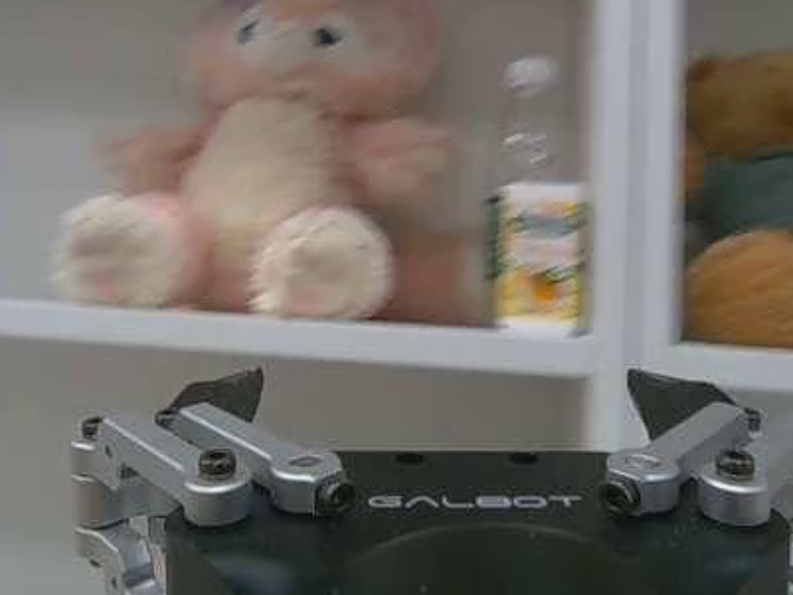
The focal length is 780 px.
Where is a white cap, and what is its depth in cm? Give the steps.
Pixel: (530, 72)
Edges: (505, 73), (554, 73)
Apparent span = 554 - 505 = 49 px
True span ≈ 3.3 cm
Depth = focal length × true span / apparent span = 780 × 3.3 / 49 = 52.5 cm
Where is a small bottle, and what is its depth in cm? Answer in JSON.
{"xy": [534, 232], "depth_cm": 41.2}
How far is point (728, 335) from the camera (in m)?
0.379
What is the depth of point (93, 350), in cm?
65.0
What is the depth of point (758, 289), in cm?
37.2
